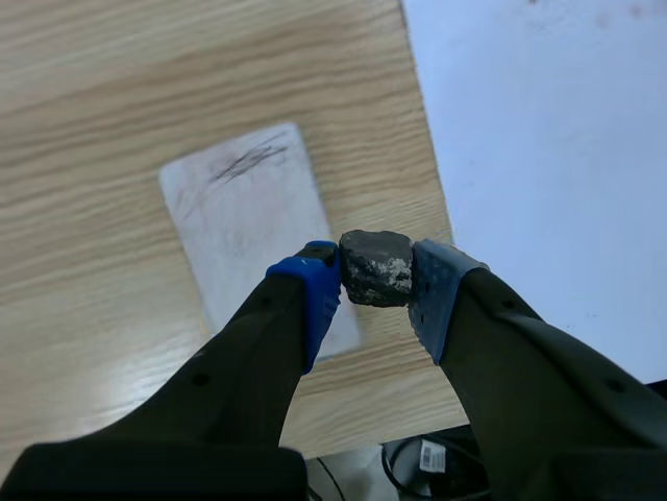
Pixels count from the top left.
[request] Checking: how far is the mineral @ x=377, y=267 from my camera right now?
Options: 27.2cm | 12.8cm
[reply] 12.8cm
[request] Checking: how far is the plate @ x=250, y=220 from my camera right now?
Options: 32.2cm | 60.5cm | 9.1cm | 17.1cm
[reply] 17.1cm
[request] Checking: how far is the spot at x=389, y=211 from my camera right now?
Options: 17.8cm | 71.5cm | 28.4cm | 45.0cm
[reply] 17.8cm
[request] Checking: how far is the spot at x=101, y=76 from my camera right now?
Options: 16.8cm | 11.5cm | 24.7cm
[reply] 16.8cm
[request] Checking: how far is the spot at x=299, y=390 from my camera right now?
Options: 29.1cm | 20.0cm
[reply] 20.0cm
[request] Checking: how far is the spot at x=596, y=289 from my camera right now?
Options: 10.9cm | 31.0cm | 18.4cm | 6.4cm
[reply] 18.4cm
